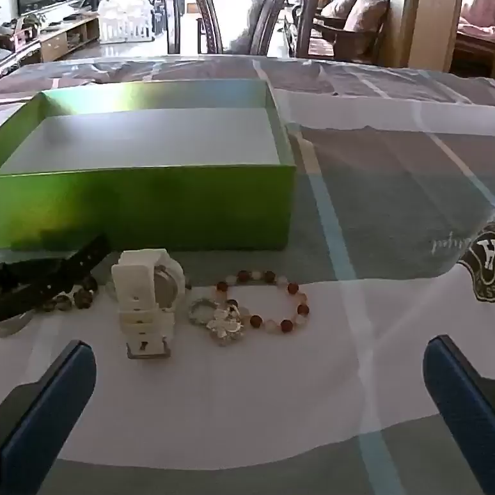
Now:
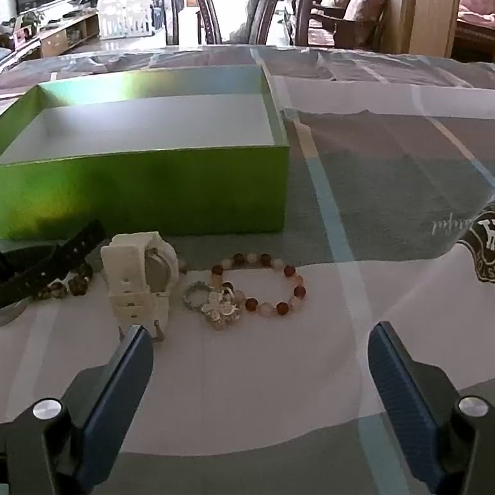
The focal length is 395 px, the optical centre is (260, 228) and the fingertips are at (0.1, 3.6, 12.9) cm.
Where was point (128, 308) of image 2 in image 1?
[137, 325]
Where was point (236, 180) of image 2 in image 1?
[240, 196]
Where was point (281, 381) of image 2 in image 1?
[285, 397]
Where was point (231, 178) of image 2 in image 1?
[235, 194]
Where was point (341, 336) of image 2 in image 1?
[343, 353]
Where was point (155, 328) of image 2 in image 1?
[163, 344]
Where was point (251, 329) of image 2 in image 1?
[255, 345]
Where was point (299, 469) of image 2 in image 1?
[303, 483]
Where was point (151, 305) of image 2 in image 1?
[159, 322]
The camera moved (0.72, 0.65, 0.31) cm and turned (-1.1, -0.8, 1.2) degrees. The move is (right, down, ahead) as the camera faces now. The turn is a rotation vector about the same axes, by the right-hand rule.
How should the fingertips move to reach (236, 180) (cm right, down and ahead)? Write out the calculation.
Match in image 1: (240, 196)
Lens distortion: small
With the camera's turn undone = (240, 196) rotated by (1.1, 0.8, -1.2) degrees = (245, 189)
Parallax in x = 245 - 236 = 9 px, too small to triangulate
Estimated depth ≈ 27.3 cm
Right of the camera = (x - centre x) · depth / focal length = (236 - 260) · 27.3 / 395 = -1.7 cm
Down from the camera = (y - centre y) · depth / focal length = (180 - 228) · 27.3 / 395 = -3.3 cm
From the fingertips = (right, down, depth) - fingertips = (-1.7, -3.3, 27.3) - (0.1, 3.6, 12.9) = (-1.8, -6.9, 14.4) cm
If I closed now, would that point be between the fingertips? no
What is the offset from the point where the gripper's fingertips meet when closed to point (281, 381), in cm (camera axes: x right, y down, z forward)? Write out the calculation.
Match in image 1: (285, 397)
Lens distortion: too large to triangulate
Estimated depth ≈ 20.7 cm
Right of the camera ≈ 1.1 cm
Down from the camera ≈ 8.5 cm
From the fingertips = (right, down, depth) - fingertips = (1.1, 8.5, 20.7) - (0.1, 3.6, 12.9) = (1.0, 4.9, 7.8) cm
If I closed now, would that point be between the fingertips? no
